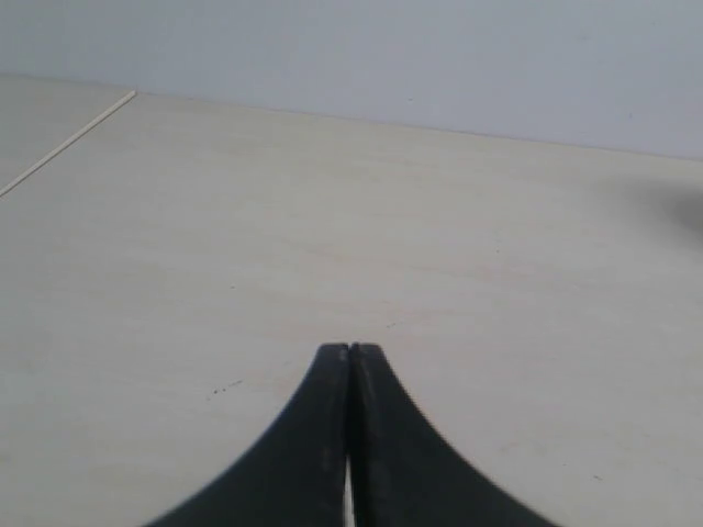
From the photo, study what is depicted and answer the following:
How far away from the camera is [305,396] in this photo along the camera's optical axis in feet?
0.298

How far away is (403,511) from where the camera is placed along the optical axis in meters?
0.061

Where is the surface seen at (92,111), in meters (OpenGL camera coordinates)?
(-0.296, 0.147, -0.628)

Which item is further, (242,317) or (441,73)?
(441,73)

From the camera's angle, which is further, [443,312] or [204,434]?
[443,312]

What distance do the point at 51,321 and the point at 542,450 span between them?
1.044ft

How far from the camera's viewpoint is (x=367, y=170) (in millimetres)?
571

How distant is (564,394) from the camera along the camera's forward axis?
13.67 inches

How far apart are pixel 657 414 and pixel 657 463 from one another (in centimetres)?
3.8

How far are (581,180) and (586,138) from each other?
8.9cm

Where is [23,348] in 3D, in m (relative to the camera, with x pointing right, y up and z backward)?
(-0.203, -0.068, -0.340)

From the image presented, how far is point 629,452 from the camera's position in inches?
12.44

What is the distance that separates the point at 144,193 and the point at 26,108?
24.3 centimetres

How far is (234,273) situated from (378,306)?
11.3 centimetres

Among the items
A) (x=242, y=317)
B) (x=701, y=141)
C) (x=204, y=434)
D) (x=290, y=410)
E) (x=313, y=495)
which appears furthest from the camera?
(x=701, y=141)

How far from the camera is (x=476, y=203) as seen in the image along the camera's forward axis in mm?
534

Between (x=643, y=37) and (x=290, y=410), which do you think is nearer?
(x=290, y=410)

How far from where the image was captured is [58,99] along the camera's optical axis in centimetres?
64.6

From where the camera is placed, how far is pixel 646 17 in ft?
1.854

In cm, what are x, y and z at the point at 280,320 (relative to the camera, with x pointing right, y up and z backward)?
(-4.9, -5.7, -38.0)

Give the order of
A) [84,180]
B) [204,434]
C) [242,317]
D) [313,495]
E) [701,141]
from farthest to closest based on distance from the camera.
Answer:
[701,141] > [84,180] > [242,317] > [204,434] > [313,495]

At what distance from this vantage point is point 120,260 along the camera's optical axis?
1.365 ft

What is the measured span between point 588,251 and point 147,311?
1.206 feet
